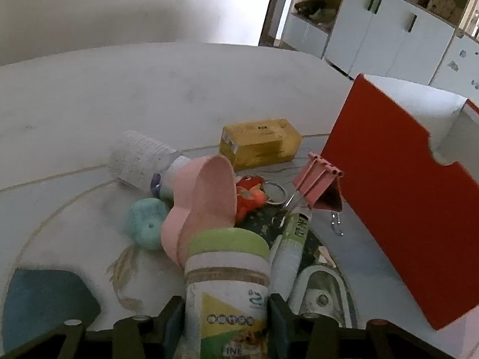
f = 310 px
[request] camera to the pink heart-shaped case located at <204, 205> distance pls
Use a full sentence.
[reply] The z-distance from the camera to the pink heart-shaped case located at <204, 205> is 6.9 inches.
[request] camera to the pink binder clip located at <321, 182> distance pls
Use a full sentence.
[reply] The z-distance from the camera to the pink binder clip located at <321, 182> is 8.0 inches.
[request] camera to the round pale table located at <21, 138> distance pls
Use a full sentence.
[reply] The z-distance from the camera to the round pale table located at <21, 138> is 9.1 inches.
[request] camera to the white bottle located at <142, 161> distance pls
Use a full sentence.
[reply] The z-distance from the camera to the white bottle located at <142, 161> is 7.7 inches.
[request] camera to the green-and-white tube located at <292, 248> distance pls
Use a full sentence.
[reply] The z-distance from the camera to the green-and-white tube located at <292, 248> is 8.0 inches.
[request] camera to the green lid located at <229, 242> distance pls
Use a full sentence.
[reply] The z-distance from the camera to the green lid located at <229, 242> is 5.2 inches.
[request] need width of the yellow box located at <260, 146>
Use a full sentence.
[reply] The breadth of the yellow box located at <260, 146> is about 1.6 inches.
